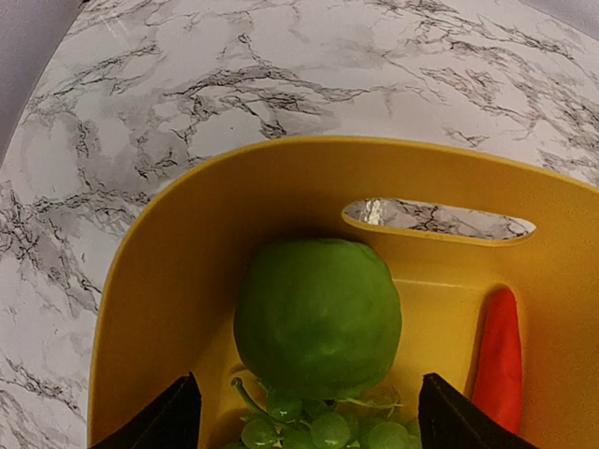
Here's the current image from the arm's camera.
### If a horizontal line sweeps down the photo from its top edge, which would it touch first, the orange-red carrot or the lumpy green pepper at [319, 313]?
The lumpy green pepper.

### Gripper shoves the orange-red carrot sideways, camera view: which way does it go, right or left?
Right.

### Which side edge, left or right, would the orange-red carrot leave the frame through if it took the longest horizontal path out?
Left.

